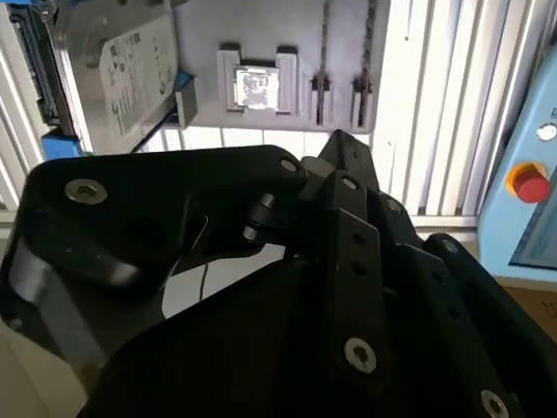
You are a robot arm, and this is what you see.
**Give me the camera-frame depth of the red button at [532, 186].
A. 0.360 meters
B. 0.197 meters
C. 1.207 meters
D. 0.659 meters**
A

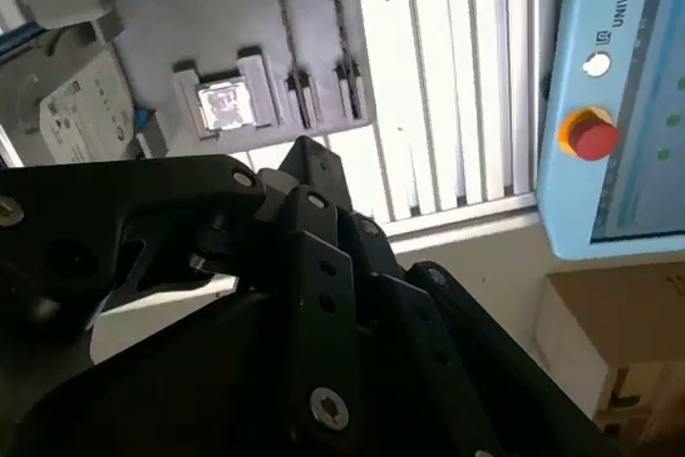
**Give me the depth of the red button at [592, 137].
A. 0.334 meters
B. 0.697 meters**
A

